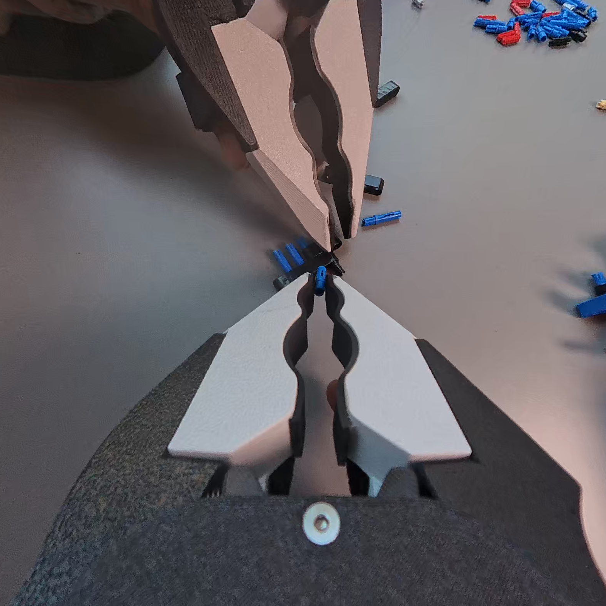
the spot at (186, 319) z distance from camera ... 17.3 cm
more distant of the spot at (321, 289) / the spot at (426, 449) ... the spot at (321, 289)
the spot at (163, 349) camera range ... 16.8 cm
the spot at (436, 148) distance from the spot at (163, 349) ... 21.5 cm
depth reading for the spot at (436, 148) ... 20.9 cm
